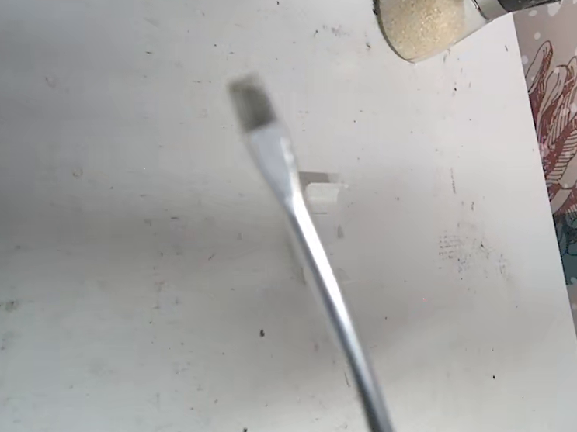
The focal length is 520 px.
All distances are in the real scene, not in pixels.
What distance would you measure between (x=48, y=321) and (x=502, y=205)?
39.1 cm

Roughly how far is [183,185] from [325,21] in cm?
15.6

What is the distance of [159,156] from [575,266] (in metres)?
0.564

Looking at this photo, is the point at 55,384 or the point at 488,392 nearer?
the point at 55,384

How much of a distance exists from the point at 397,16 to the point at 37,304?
0.284 metres

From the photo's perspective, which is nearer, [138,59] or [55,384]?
[55,384]

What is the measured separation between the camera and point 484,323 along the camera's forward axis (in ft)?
1.376

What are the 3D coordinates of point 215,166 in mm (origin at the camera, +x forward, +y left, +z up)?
(275, 32, 24)

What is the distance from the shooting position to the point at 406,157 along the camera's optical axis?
384 millimetres

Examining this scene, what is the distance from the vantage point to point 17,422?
0.209 m

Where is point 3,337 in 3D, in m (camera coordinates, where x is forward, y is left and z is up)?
(0.210, 0.090, -0.037)

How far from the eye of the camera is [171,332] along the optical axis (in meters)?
0.248

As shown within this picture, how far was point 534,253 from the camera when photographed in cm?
51.1

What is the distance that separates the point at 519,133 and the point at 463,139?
14.1 centimetres

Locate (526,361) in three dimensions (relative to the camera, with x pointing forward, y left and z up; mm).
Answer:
(460, -221, -128)

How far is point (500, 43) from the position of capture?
54.8cm

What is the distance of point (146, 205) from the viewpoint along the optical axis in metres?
0.250

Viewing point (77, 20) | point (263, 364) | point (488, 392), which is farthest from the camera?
point (488, 392)

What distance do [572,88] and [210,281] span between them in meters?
0.555

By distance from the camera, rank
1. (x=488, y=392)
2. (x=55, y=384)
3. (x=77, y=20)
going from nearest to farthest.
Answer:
(x=55, y=384) → (x=77, y=20) → (x=488, y=392)

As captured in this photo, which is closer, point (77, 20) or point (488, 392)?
point (77, 20)

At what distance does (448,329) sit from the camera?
1.259 feet

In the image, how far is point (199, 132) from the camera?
272 mm
